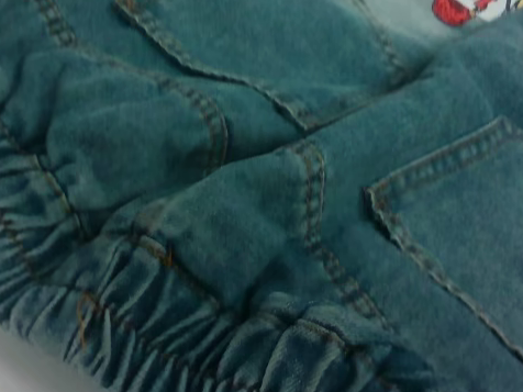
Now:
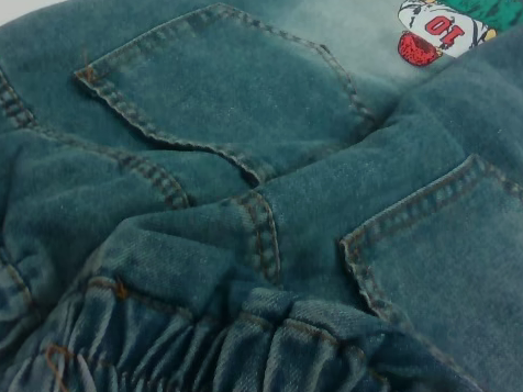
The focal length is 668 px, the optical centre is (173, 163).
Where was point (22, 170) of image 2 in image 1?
[66, 87]
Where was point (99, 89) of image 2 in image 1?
[138, 17]
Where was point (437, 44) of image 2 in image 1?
[471, 7]
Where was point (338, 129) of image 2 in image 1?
[369, 76]
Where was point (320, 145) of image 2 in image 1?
[351, 91]
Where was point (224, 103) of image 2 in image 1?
[260, 42]
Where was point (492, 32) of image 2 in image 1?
out of view
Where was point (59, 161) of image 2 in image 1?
[100, 80]
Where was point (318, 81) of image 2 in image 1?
[351, 30]
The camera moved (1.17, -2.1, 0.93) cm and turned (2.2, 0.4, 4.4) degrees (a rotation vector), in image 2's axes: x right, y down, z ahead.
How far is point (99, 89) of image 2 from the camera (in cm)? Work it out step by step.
Same point in image 1: (138, 17)
Lens distortion: small
Corrected for the turn = (138, 17) rotated by (-2.2, -0.4, -4.4) degrees = (124, 47)
Parallax in y = 47 − 89 = -42 px
Pixels from centre = 47 − 163 = -116 px
Depth = (focal length × move down − pixels from centre × move ahead) ÷ parallax = (668 × (-2.1) − (-116) × 0.93) ÷ (-42) = (-1402.8 − (-107.88)) ÷ (-42) = -1294.92 ÷ (-42) = 30.8 cm
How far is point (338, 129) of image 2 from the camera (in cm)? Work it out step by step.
Same point in image 1: (369, 76)
Lens distortion: small
Corrected for the turn = (369, 76) rotated by (-2.2, -0.4, -4.4) degrees = (357, 88)
Parallax in y = 88 − 129 = -41 px
Pixels from centre = 88 − 163 = -75 px
Depth = (focal length × move down − pixels from centre × move ahead) ÷ parallax = (668 × (-2.1) − (-75) × 0.93) ÷ (-41) = (-1402.8 − (-69.75)) ÷ (-41) = -1333.05 ÷ (-41) = 32.5 cm
